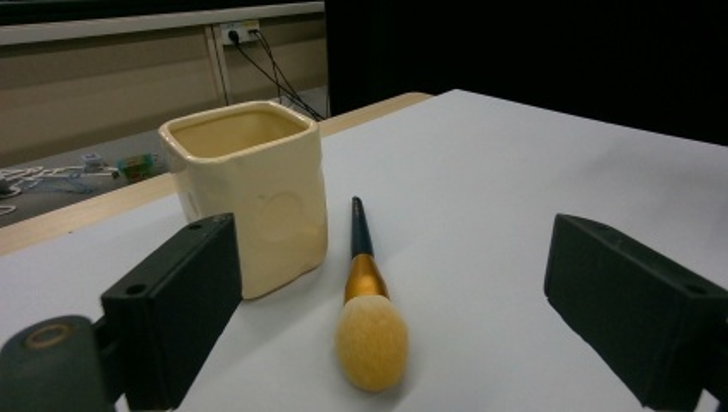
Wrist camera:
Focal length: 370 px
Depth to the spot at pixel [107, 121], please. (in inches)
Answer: Close to 55.6 inches.
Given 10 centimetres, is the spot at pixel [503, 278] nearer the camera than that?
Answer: No.
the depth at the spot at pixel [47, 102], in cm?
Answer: The depth is 126.8 centimetres.
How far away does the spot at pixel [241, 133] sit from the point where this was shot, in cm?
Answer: Estimated at 27.3 centimetres.
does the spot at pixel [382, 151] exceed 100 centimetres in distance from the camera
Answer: No.
